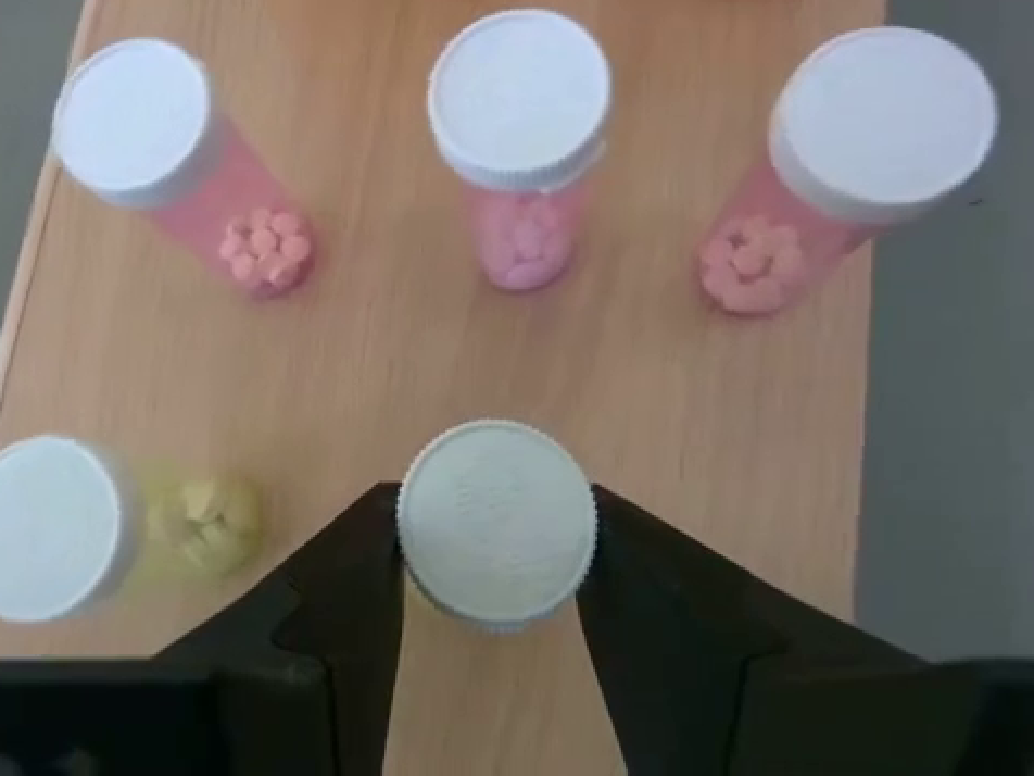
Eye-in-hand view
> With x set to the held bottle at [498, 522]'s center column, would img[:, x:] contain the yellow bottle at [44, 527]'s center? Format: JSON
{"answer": "no"}
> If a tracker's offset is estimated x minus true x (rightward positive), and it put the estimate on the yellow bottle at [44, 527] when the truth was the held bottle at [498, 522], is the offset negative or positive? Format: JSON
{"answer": "negative"}
